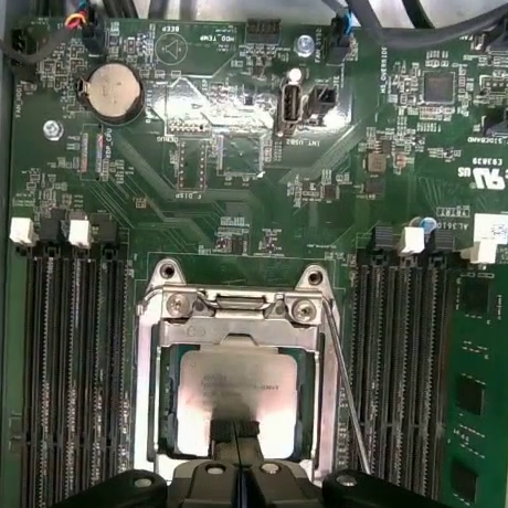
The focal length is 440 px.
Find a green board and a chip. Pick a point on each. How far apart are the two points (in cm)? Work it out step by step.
Green board: pixel (201, 187), depth ≈ 16.6 cm
Chip: pixel (438, 83), depth ≈ 16.5 cm
Difference in the image plane ≈ 9.8 cm
Depth difference = 16.6 − 16.5 = 0.1 cm
Total distance = √(difference in the image plane² + depth difference²) = √(9.8² + 0.1²) = 9.8 cm
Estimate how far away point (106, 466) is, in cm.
16.7
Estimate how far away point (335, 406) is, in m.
0.164
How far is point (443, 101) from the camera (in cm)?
16.5
